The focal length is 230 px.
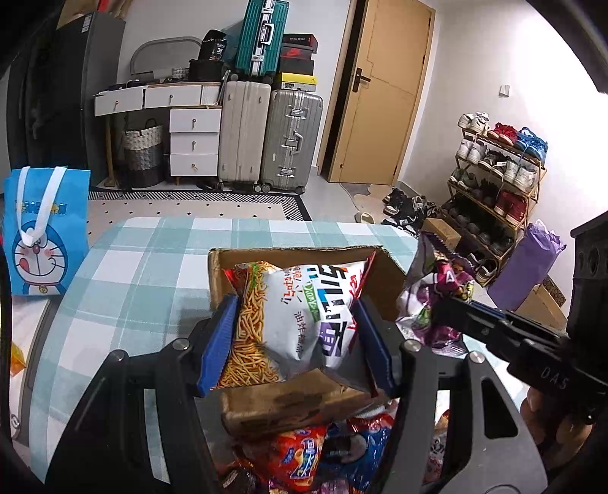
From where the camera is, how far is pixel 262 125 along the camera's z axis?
153.7cm

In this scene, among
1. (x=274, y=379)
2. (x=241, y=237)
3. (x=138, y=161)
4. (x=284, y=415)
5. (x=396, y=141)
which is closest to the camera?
(x=274, y=379)

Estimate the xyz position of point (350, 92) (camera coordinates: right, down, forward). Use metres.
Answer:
(0.520, -1.400, 1.895)

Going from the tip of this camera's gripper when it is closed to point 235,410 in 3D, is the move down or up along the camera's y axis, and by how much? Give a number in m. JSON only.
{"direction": "down", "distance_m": 0.080}

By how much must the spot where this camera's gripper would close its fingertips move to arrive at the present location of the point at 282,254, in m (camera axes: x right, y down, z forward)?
(-0.017, -0.015, 0.152)

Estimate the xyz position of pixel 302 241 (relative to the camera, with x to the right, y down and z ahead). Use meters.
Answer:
(0.012, 0.007, 0.514)

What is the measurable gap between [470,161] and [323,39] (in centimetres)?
179.0

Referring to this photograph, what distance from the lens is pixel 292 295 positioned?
4.74 inches

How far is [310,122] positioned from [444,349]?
1.727 metres

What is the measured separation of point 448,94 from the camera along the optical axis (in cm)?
190.6

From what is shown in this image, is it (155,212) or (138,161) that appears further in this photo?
(138,161)

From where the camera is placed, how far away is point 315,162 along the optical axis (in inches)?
97.76

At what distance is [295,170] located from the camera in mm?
1777

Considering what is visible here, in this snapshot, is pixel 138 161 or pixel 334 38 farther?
pixel 334 38

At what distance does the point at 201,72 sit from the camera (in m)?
1.290

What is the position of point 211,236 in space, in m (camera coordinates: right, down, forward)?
(-0.181, -0.003, 0.474)

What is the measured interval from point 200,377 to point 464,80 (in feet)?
9.838

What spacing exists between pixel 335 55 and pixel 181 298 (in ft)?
8.244

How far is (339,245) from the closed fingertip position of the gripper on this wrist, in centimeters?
40.8

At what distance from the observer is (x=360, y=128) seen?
7.162ft

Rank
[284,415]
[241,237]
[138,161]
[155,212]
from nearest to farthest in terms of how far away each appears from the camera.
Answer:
1. [284,415]
2. [241,237]
3. [155,212]
4. [138,161]

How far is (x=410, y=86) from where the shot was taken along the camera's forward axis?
210.0 cm

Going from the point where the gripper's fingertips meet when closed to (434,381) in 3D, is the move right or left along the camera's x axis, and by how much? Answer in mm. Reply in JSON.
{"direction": "right", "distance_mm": 42}

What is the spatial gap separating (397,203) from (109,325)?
2222mm

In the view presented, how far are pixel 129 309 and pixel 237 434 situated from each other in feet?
0.853

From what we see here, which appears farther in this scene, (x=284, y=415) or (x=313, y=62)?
(x=313, y=62)

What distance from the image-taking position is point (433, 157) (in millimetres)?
2313
